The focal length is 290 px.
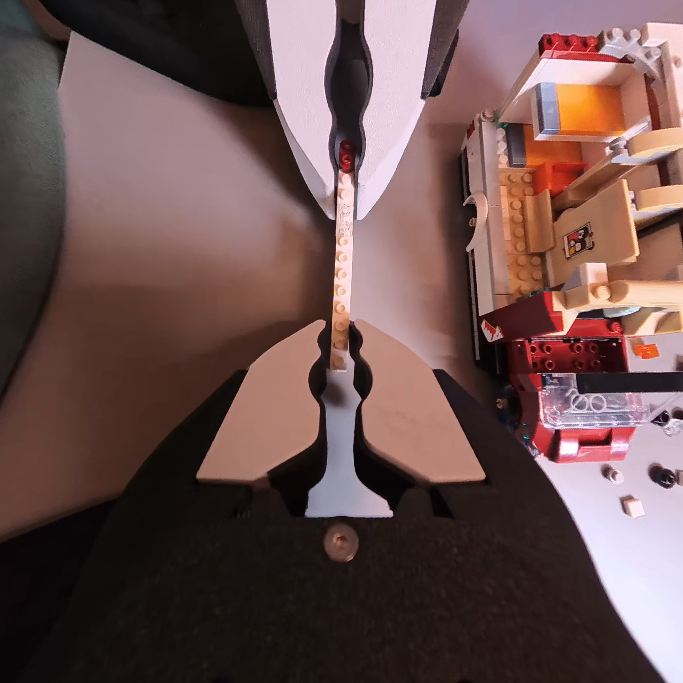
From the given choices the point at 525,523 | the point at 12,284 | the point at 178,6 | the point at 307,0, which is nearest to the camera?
the point at 525,523

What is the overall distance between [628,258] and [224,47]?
0.747 ft

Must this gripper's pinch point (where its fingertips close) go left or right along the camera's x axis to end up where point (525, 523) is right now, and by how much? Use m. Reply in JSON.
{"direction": "right", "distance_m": 0.036}

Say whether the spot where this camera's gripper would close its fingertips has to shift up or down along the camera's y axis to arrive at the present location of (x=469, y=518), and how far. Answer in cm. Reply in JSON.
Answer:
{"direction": "down", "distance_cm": 4.3}

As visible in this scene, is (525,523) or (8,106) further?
(8,106)

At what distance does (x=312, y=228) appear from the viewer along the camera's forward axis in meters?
0.171

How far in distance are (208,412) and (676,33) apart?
234 mm

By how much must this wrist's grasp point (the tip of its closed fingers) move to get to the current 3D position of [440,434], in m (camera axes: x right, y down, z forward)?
(0.026, 0.032, -0.071)

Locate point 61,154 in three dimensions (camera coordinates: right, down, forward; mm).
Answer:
(-162, -108, 166)

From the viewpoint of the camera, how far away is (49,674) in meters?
0.039

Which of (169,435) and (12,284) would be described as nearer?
(169,435)

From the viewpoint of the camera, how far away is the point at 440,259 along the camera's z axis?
0.174m

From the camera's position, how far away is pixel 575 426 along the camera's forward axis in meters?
0.125

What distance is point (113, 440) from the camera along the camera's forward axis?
15.0 cm

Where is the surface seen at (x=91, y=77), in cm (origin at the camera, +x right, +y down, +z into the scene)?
(-15.0, -15.9, 17.2)

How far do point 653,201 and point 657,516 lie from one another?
17.3 cm

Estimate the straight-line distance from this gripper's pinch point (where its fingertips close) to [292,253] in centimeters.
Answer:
5.7

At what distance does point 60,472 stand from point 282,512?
0.533ft

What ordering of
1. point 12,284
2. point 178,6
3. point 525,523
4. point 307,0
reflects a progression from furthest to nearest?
point 178,6, point 12,284, point 307,0, point 525,523

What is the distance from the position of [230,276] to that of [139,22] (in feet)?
0.487

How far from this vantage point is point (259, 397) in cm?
8.5

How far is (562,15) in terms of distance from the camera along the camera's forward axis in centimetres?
20.0

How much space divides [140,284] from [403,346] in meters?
0.150

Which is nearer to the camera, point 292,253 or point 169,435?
point 169,435

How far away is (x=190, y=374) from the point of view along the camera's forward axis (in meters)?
0.157

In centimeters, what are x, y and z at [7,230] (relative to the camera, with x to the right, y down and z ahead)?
(-16.1, -5.4, 13.8)

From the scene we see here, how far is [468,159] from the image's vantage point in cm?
17.3
